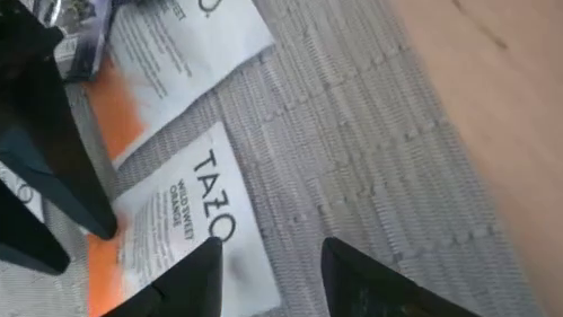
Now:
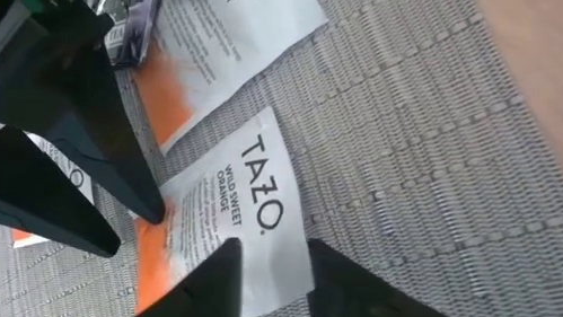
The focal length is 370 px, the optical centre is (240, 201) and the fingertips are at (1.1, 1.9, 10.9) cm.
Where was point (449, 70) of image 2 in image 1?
[385, 91]
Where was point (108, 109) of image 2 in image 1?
[58, 123]
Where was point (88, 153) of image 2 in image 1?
[37, 168]
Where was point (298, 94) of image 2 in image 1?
[247, 111]
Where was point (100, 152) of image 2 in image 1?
[50, 167]
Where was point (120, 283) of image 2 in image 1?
[70, 303]
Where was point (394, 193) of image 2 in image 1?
[338, 207]
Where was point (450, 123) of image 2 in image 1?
[387, 141]
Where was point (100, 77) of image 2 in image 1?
[49, 90]
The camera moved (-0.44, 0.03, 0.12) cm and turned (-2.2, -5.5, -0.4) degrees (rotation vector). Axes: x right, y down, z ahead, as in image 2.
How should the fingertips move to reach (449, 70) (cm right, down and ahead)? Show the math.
Same point in image 1: (385, 91)
Lens distortion: small, but the point shifts too little to triangulate reliably
Depth ≈ 9.4 cm
Right of the camera = (x - centre x) × depth / focal length = (449 - 240) × 9.4 / 370 = 5.3 cm
Down from the camera = (y - centre y) × depth / focal length = (70 - 201) × 9.4 / 370 = -3.3 cm
Offset = (right, down, depth) - fingertips = (5.3, -3.3, 9.4) - (1.1, 1.9, 10.9) = (4.2, -5.2, -1.5) cm
Between the fingers? no
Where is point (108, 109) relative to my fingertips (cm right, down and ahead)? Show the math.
Same point in image 1: (58, 123)
Lens distortion: small
Corrected for the turn = (58, 123) rotated by (2.2, 5.5, 0.4) degrees = (99, 110)
Shift in x = 99 - 108 = -9 px, too small to triangulate
Depth ≈ 13.3 cm
Right of the camera = (x - centre x) × depth / focal length = (108 - 240) × 13.3 / 370 = -4.7 cm
Down from the camera = (y - centre y) × depth / focal length = (109 - 201) × 13.3 / 370 = -3.3 cm
Offset = (right, down, depth) - fingertips = (-4.7, -3.3, 13.3) - (1.1, 1.9, 10.9) = (-5.8, -5.2, 2.4) cm
Between the fingers? no
